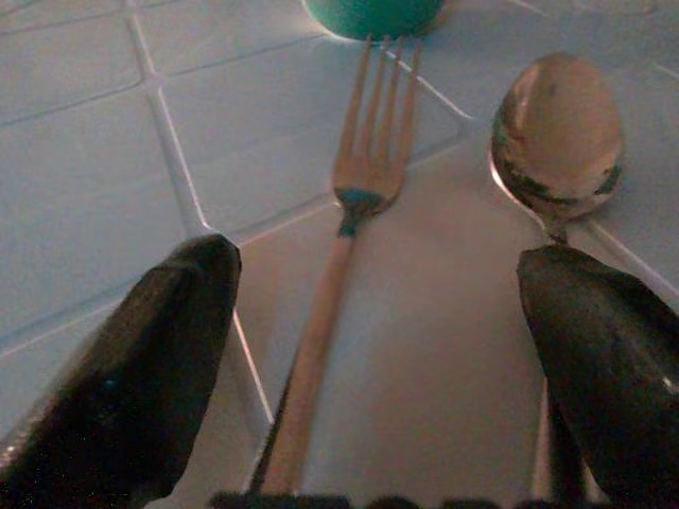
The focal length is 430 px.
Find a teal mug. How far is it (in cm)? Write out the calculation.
Location: (347, 18)
Endpoints: (316, 19), (433, 19)
Apparent span = 433 - 316 = 117 px
Real span ≈ 5.3 cm
Depth = focal length * real span / apparent span = 430 * 5.3 / 117 = 19.5 cm
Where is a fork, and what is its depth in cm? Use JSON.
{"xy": [368, 170], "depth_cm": 14.3}
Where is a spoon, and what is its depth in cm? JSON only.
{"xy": [605, 333], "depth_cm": 6.9}
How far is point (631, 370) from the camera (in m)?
0.064
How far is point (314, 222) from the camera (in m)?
0.128
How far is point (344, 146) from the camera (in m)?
0.152
